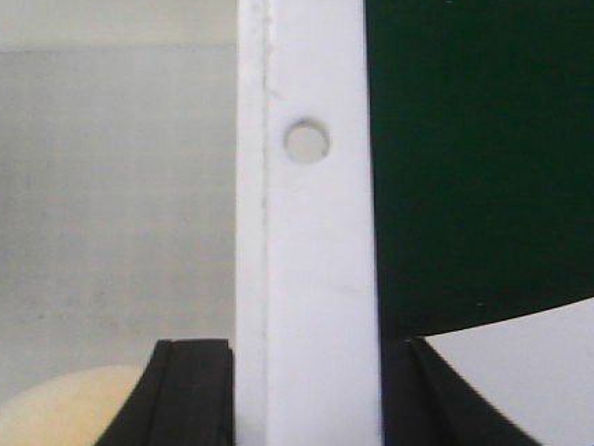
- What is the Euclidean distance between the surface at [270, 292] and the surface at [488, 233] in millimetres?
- I get 303 millimetres.
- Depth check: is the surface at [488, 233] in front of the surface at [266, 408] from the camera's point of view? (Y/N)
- N
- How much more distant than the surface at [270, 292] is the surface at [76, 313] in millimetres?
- It's 238 millimetres deeper.
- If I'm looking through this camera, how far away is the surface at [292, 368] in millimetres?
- Somewhere near 85 millimetres.
